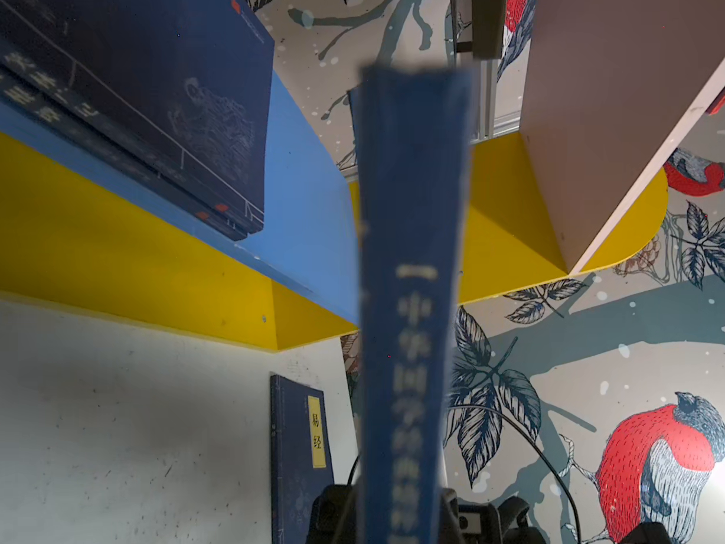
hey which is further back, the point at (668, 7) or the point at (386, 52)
The point at (386, 52)

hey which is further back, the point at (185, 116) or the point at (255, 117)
The point at (255, 117)

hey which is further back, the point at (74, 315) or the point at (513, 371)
The point at (513, 371)

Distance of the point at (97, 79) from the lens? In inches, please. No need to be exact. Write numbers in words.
Six inches

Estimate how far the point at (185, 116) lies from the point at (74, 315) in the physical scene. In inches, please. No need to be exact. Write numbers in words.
Eight inches

